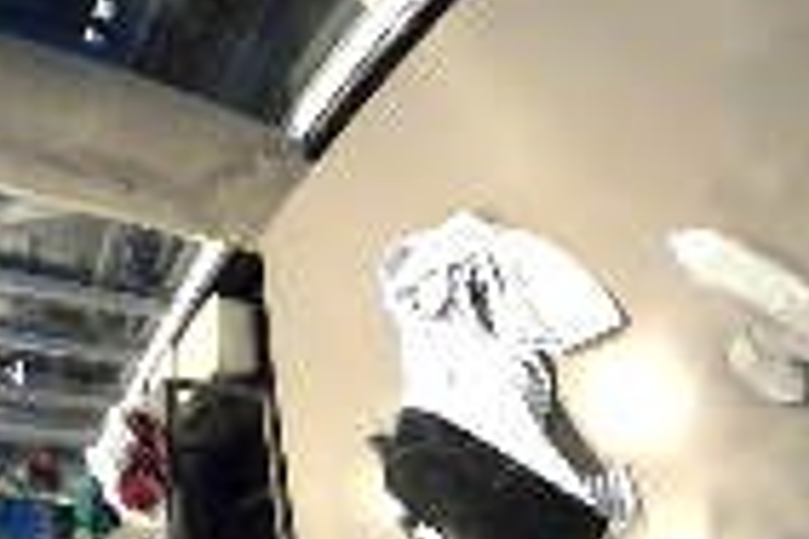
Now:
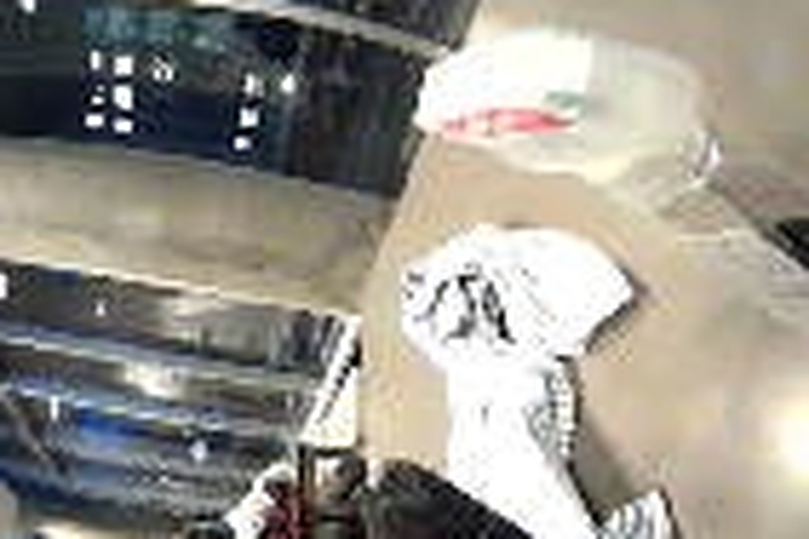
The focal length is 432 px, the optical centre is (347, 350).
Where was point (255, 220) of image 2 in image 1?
[126, 132]
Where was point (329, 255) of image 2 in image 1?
[206, 178]
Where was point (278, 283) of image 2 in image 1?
[144, 204]
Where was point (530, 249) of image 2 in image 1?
[521, 253]
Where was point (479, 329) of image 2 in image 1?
[462, 314]
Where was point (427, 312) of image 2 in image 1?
[409, 290]
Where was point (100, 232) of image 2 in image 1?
out of view
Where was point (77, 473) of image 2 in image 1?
out of view
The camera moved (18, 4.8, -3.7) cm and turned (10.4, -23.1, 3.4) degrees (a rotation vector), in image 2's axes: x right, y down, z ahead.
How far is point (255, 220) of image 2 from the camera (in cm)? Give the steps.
In image 1: (126, 132)
Lens distortion: too large to triangulate
Depth by eye ≈ 185.8 cm
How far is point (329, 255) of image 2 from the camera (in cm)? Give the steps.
In image 1: (206, 178)
Lens distortion: too large to triangulate
Depth by eye ≈ 196.2 cm
